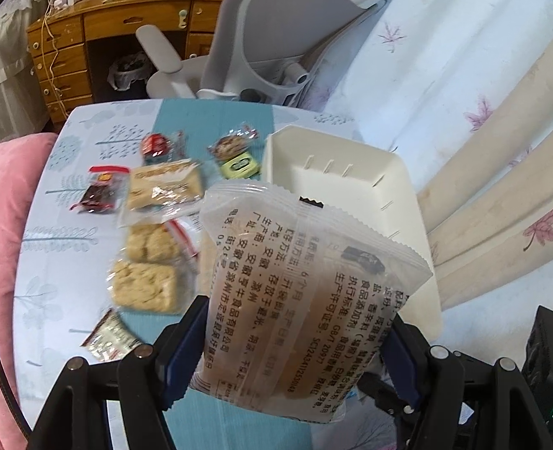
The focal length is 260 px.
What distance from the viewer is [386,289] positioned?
87 millimetres

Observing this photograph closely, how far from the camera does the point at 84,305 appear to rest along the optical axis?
0.848 ft

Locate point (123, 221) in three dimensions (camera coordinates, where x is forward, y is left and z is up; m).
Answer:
(0.280, 0.189, 0.006)

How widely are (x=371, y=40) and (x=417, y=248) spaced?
41.2 cm

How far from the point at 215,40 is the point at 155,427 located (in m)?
0.58

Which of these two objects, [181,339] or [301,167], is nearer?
[181,339]

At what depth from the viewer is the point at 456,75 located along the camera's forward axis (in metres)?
0.27

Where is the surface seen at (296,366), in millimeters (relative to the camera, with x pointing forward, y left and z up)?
(88, -7, -54)

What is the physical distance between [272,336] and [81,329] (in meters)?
0.31

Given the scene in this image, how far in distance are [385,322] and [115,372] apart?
3.96 inches

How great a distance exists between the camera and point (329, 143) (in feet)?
1.29

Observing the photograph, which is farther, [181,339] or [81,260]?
[81,260]

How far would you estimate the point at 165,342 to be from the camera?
0.08 metres

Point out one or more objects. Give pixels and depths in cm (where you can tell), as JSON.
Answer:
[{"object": "white bin", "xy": [332, 167], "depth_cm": 44.5}, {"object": "wooden desk", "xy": [72, 46]}, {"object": "grey chair", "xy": [273, 33], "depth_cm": 47.0}, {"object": "blue patterned tablecloth", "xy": [59, 218]}, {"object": "dark red-topped bag", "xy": [102, 193], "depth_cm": 31.3}, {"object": "green packet", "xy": [240, 165], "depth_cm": 39.7}]

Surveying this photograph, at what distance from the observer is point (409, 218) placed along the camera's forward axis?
38.2cm

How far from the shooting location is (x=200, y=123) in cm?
44.0

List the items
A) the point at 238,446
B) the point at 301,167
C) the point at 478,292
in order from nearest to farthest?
the point at 238,446 < the point at 478,292 < the point at 301,167

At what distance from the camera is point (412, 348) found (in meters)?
0.07
